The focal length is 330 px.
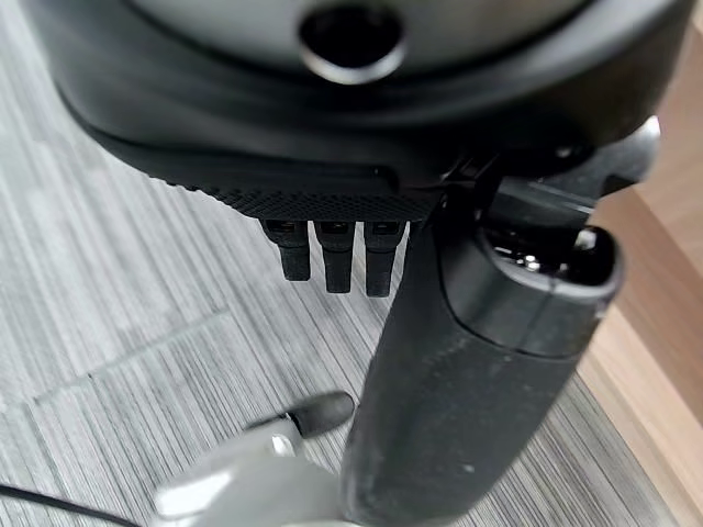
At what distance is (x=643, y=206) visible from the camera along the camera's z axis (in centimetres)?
67.4

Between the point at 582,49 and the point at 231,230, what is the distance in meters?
0.648

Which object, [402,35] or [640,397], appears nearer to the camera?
[402,35]

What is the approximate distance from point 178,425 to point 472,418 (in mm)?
596

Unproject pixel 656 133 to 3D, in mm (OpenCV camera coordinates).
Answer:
(49, -24, 56)

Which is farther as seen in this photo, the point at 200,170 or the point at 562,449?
the point at 562,449

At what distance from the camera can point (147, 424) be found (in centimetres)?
52.2

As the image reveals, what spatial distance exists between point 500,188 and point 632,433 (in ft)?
2.474

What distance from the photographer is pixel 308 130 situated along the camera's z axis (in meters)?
0.051

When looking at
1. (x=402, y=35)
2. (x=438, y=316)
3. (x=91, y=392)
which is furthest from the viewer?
(x=91, y=392)

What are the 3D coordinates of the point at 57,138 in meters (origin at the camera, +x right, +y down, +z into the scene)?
(-0.582, -0.261, 0.622)

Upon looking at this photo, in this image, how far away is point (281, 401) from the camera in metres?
0.558

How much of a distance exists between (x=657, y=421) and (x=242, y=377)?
2.293 ft

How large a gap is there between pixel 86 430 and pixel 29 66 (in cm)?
72.2

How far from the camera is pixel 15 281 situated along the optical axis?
54.7 cm

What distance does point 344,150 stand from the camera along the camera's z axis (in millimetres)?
54

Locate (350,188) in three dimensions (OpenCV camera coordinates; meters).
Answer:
(-0.003, -0.017, 0.062)

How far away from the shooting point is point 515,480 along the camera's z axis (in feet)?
1.880

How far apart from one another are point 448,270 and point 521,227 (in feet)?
0.050

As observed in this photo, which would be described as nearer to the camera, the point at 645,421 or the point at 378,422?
the point at 378,422

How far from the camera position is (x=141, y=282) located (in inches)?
22.67

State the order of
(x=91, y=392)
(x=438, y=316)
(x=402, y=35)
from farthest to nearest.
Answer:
(x=91, y=392) → (x=438, y=316) → (x=402, y=35)

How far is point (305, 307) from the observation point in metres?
0.602
